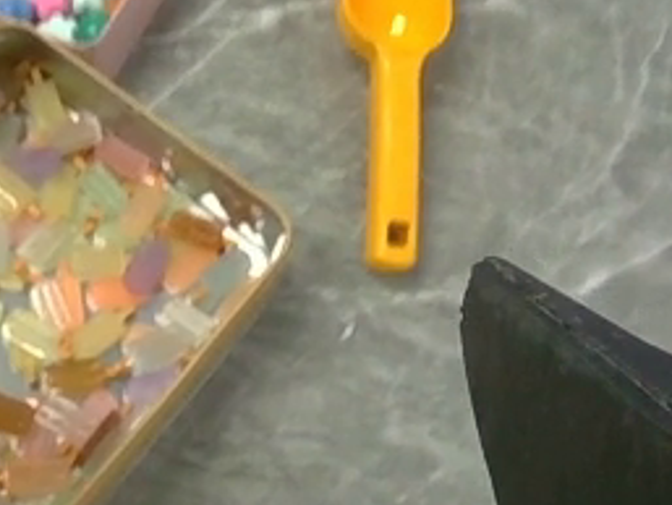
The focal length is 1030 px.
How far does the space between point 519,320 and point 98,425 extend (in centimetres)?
35.0

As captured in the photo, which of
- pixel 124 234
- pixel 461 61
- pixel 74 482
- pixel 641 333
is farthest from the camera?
pixel 461 61

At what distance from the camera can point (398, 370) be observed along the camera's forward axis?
0.501m

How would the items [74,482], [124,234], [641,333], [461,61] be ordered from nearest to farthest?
[74,482]
[124,234]
[641,333]
[461,61]

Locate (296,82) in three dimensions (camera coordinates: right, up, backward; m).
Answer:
(-0.022, 0.093, -0.556)

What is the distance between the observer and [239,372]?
48.5cm

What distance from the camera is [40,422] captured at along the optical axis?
0.446 metres

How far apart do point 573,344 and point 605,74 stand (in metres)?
0.513

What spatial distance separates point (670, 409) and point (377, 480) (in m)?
0.393

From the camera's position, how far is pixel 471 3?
600 mm

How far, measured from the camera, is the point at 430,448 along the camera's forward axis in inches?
19.22

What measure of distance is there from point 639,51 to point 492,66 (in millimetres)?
90

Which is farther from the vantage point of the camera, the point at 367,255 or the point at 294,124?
the point at 294,124

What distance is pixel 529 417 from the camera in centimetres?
12.5

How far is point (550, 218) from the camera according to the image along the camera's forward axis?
0.551m

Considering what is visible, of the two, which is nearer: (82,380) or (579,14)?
(82,380)

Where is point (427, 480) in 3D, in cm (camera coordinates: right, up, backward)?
(3.9, -10.1, -48.2)

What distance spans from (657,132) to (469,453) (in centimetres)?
21.7

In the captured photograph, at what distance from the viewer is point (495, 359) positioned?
0.454 ft

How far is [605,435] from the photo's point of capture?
102 mm

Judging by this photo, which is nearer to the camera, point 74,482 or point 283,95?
point 74,482

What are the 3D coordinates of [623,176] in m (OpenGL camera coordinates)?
(0.151, 0.042, -0.569)

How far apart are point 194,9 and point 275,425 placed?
0.236 meters
